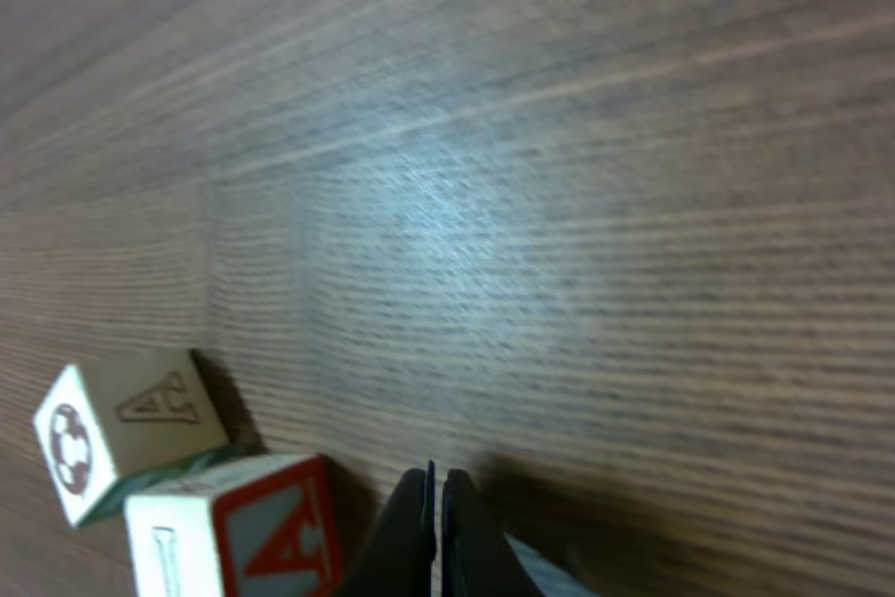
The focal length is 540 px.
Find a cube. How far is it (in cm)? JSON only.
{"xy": [128, 425], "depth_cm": 12.3}
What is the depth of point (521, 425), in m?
0.096
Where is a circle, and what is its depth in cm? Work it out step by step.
Pixel: (68, 441)
Edge pixels: (70, 407), (70, 491)
Size in pixels = 491 - 407 = 84 px
Actual size: about 2.0 cm
Depth = focal length * actual size / size in pixels = 540 * 2.0 / 84 = 12.9 cm
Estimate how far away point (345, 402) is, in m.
0.118
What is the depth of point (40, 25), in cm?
19.0
